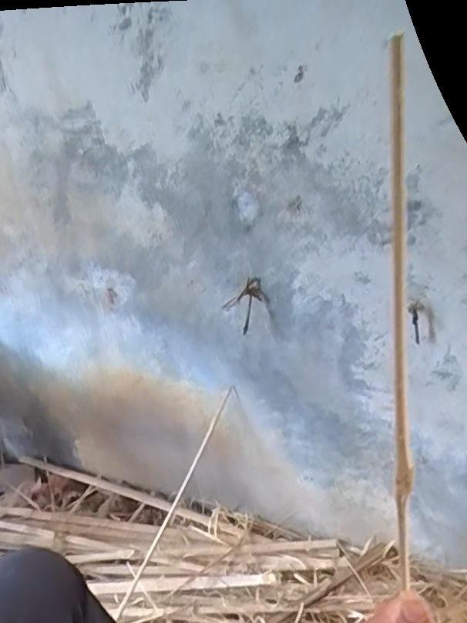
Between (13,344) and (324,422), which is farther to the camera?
(13,344)

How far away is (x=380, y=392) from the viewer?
75.9 cm

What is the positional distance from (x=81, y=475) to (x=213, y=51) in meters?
0.94

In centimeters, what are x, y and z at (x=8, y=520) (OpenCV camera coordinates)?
(-46.2, 42.9, 101.5)

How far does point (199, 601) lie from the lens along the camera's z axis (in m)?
0.85

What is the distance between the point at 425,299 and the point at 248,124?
33.9 cm

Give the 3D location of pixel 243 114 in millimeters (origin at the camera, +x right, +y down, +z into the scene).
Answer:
(13, -269, 675)

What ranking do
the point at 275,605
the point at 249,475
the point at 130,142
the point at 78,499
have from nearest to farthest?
1. the point at 130,142
2. the point at 275,605
3. the point at 249,475
4. the point at 78,499

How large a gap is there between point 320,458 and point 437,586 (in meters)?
0.27

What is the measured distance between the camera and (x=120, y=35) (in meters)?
0.73

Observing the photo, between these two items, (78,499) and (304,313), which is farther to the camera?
(78,499)

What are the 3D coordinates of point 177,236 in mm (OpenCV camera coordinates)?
(-90, -121, 799)

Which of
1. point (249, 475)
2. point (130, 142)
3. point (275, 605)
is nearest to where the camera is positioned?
point (130, 142)

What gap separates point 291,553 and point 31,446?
27.22 inches

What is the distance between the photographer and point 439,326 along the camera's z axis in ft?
2.24

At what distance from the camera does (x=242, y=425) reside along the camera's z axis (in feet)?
2.97

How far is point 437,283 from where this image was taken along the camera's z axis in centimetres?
65.9

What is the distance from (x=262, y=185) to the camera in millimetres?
708

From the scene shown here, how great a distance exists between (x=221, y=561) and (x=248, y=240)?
0.59 meters

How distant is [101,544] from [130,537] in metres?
0.06

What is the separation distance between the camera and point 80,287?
0.92 meters

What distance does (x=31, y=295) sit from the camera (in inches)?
39.27

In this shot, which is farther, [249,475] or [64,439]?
[64,439]
